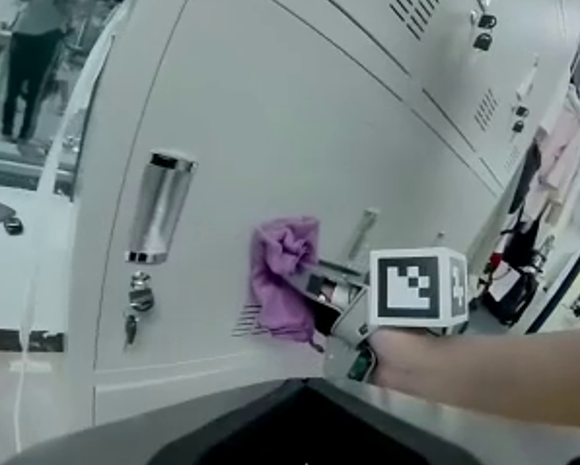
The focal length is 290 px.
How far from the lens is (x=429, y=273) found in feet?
0.728

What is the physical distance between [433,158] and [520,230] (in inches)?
86.15

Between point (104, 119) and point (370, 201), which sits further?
point (370, 201)

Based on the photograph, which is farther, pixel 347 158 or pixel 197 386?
pixel 197 386

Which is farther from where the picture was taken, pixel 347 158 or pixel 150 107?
pixel 347 158

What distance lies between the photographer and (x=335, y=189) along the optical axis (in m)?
0.356

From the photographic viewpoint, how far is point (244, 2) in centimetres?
19.2

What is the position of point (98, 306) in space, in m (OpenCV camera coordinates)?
(-0.191, 0.073, 0.261)

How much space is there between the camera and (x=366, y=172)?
36.9 centimetres

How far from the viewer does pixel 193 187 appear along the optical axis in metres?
0.257

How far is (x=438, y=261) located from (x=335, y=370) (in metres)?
0.143

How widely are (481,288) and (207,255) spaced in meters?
1.692

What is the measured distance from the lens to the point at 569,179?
116.1cm

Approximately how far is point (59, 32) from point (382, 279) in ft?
3.318

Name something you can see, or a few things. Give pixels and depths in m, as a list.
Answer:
- cloth (283, 277): 0.340 m
- door (236, 92): 0.230 m

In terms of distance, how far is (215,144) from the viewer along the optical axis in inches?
9.70

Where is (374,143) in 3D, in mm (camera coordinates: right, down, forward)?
(104, -112, 348)

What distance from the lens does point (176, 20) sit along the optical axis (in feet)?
0.581
